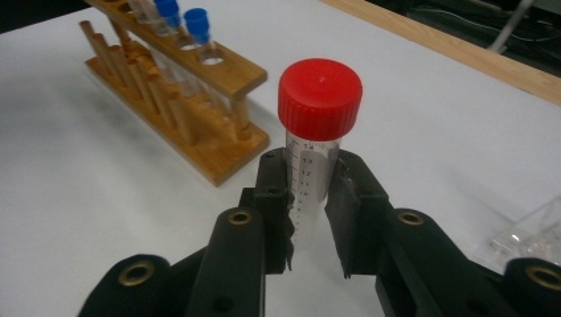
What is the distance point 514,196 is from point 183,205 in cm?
28.4

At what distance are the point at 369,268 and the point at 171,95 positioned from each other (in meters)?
0.193

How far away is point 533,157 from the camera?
0.899 ft

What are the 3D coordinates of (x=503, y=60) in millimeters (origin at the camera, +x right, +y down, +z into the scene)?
(317, -139, 405)

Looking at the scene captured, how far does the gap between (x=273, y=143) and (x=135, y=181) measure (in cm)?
12.9

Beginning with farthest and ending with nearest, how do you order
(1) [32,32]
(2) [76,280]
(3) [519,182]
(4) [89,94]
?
(1) [32,32]
(4) [89,94]
(3) [519,182]
(2) [76,280]

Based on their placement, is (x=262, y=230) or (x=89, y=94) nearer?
(x=262, y=230)

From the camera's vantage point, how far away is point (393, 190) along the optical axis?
9.87 inches

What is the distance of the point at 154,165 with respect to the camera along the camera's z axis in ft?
0.868

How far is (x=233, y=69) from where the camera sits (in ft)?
0.703

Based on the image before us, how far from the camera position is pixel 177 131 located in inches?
10.63

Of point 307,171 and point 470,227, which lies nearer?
point 307,171

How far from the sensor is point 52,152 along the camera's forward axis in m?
0.273

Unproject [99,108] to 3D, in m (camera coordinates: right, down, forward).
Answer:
(-0.195, -0.053, 0.310)

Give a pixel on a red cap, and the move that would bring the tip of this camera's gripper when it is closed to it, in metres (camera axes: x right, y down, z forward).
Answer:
(320,90), offset (-0.001, -0.020, -0.057)

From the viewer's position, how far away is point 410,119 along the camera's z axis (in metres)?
0.304

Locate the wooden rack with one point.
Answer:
[179, 85]

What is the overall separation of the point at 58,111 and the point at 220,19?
0.248 meters

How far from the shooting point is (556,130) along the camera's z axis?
29.6 centimetres
